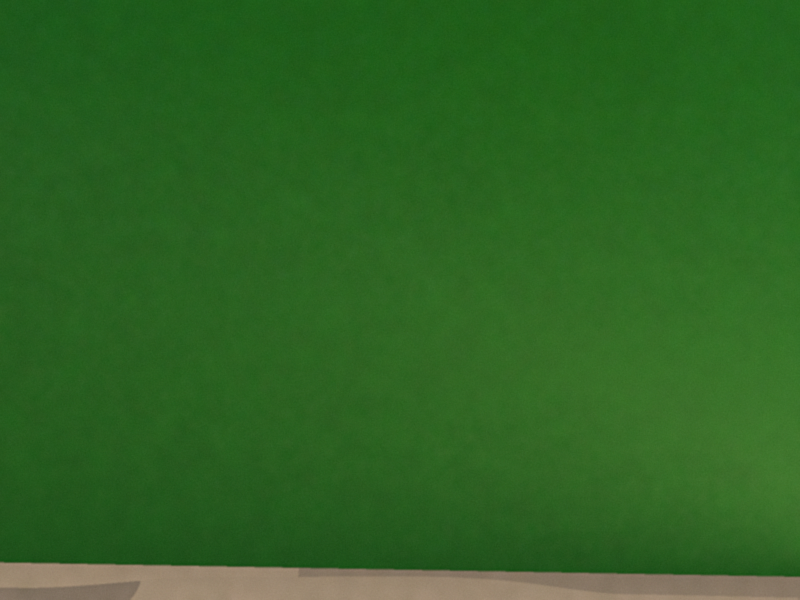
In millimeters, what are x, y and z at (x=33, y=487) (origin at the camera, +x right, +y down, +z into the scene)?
(-74, 38, 461)

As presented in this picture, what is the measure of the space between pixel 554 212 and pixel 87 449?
10.5cm

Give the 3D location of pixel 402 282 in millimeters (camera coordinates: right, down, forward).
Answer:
(0, -3, 448)

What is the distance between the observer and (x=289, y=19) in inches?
17.07

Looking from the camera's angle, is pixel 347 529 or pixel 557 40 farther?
pixel 347 529

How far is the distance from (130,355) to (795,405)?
13.2 centimetres

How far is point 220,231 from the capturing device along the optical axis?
0.445 metres

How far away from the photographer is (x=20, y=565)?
46.4 cm

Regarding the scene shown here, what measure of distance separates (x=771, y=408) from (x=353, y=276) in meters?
0.087

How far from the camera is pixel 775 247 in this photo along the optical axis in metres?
0.445

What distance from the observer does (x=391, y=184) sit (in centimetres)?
44.2

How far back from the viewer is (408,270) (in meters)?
0.447

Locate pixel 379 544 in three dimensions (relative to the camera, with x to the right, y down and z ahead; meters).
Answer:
(-0.004, 0.049, 0.463)

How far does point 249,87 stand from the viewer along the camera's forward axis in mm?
437

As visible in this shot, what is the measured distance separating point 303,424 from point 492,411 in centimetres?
3.8

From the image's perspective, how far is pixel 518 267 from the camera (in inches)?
17.59

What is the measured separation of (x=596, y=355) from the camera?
0.452 m

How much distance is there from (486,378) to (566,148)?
0.160 feet
